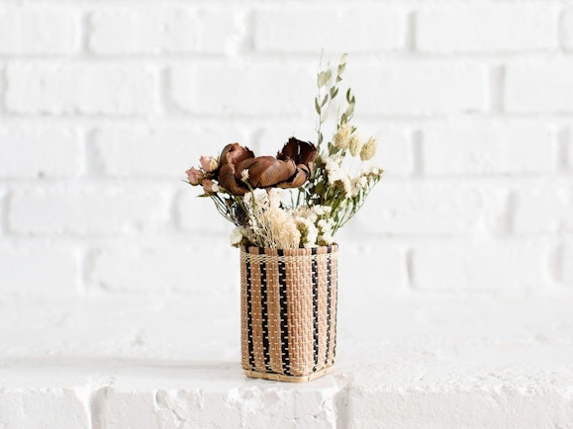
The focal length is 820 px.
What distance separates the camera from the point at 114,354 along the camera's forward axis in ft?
2.88

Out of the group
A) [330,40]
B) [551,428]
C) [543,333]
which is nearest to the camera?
[551,428]

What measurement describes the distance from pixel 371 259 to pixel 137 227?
347mm

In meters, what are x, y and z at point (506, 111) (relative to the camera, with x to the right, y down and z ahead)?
(0.32, -0.15, 1.19)

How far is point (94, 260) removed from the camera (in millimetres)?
1201

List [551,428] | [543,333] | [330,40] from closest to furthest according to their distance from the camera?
[551,428], [543,333], [330,40]

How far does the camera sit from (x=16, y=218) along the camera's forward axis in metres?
1.19

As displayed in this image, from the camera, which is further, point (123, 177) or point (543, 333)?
point (123, 177)

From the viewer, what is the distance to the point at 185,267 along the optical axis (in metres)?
1.20

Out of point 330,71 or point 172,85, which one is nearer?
point 330,71

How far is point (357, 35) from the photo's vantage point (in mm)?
1179

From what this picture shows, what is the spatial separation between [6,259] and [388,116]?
1.96ft

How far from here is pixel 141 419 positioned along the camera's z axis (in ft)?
2.45

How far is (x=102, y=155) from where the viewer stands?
3.88 feet

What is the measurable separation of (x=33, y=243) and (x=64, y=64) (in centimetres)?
27

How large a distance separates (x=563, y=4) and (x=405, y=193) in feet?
1.18

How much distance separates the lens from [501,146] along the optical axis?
1.19 meters

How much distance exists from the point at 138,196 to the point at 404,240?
1.29ft

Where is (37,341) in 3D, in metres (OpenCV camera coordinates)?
(-0.29, 0.15, 0.94)

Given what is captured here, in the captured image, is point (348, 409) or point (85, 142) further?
point (85, 142)

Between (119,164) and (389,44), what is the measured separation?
427mm

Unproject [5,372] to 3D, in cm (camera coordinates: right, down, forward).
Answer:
(-28, 16, 81)

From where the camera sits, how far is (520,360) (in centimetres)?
84
